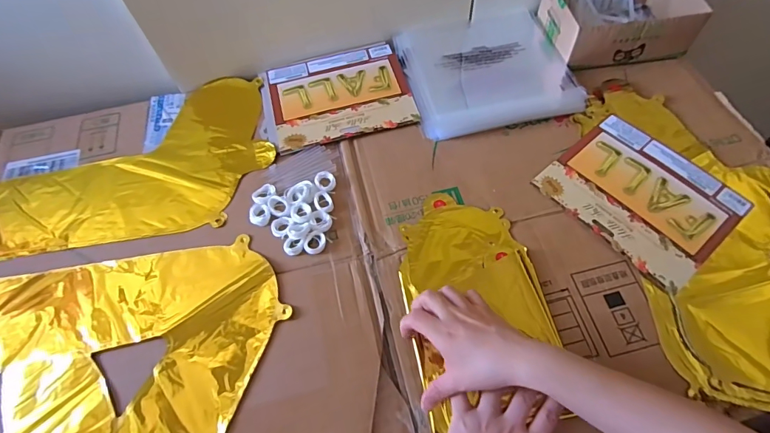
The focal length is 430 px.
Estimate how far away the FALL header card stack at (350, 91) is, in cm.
60.3
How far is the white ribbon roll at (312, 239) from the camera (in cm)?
48.6
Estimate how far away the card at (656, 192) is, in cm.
50.3
